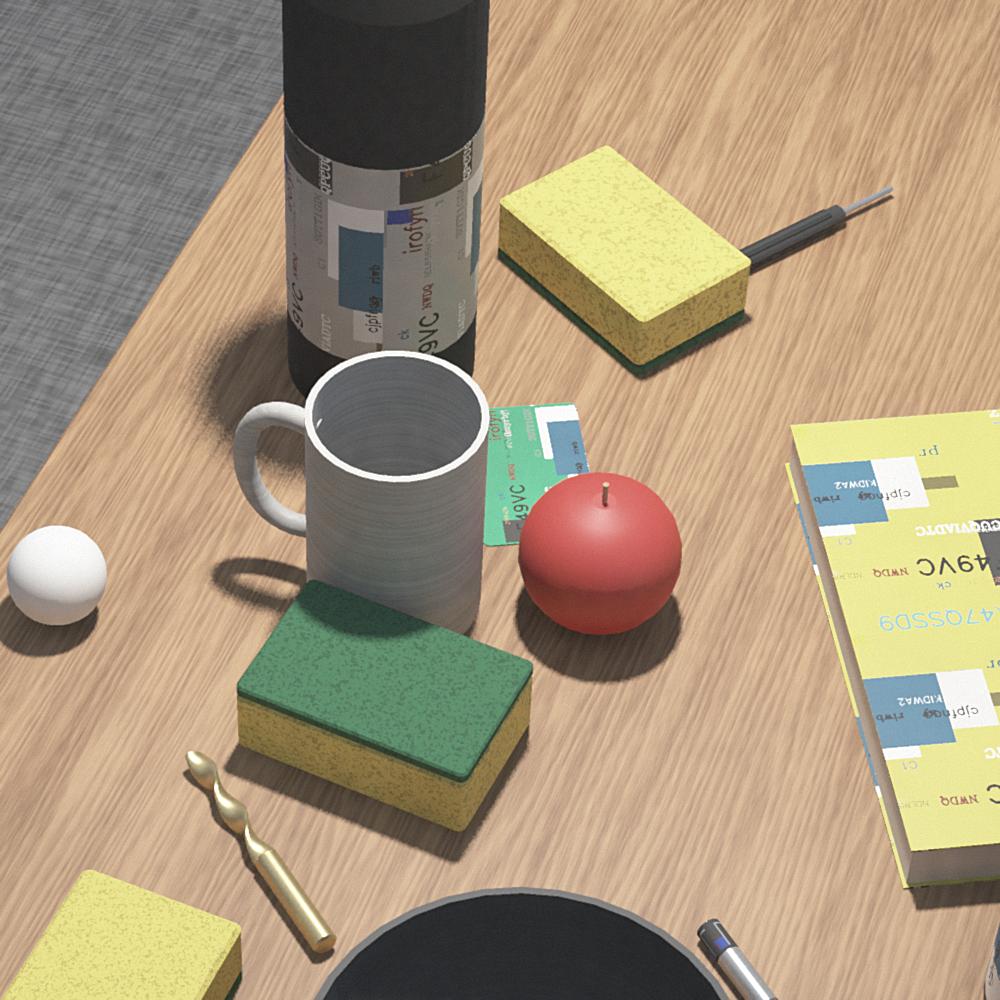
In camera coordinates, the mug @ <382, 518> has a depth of four feet.
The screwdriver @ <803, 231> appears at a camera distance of five feet.
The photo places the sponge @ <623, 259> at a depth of five feet.
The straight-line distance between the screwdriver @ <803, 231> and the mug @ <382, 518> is one foot.
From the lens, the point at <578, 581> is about four feet away.
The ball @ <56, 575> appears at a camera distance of four feet.
